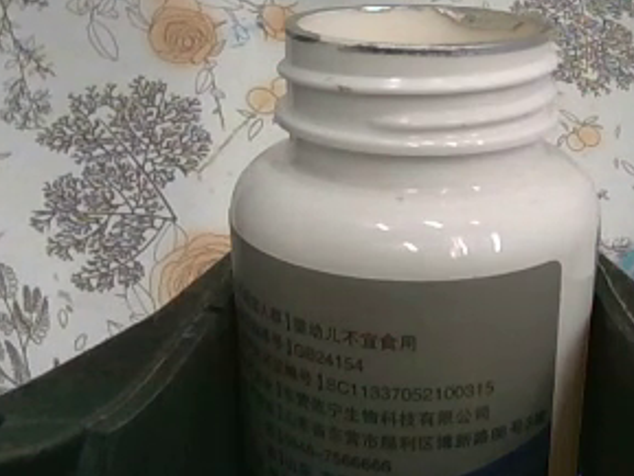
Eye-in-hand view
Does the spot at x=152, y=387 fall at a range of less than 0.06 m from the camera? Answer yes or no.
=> No
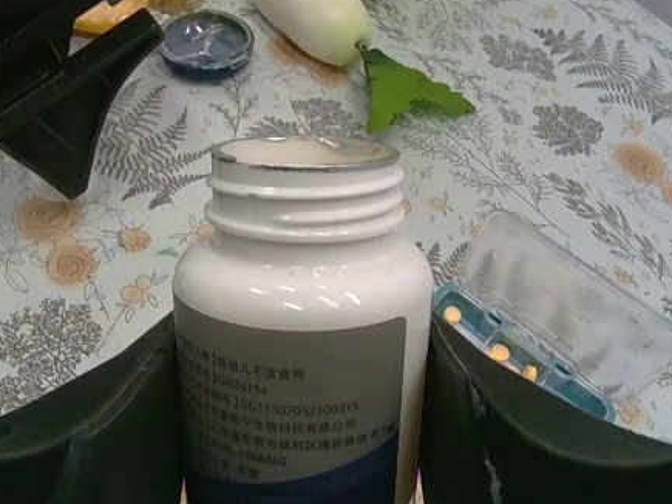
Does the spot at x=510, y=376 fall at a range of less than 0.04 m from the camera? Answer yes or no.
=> No
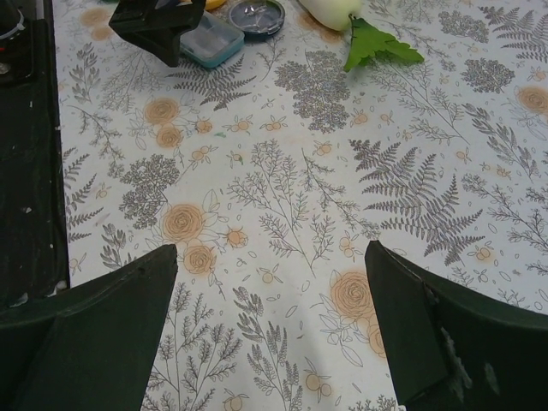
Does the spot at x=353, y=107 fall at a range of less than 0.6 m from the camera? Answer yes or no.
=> Yes
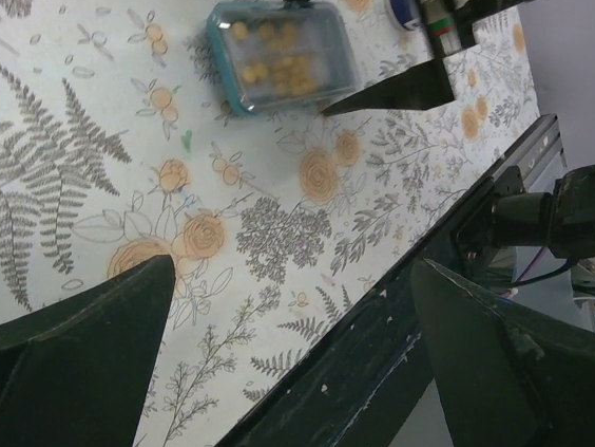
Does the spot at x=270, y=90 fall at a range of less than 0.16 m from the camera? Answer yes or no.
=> No
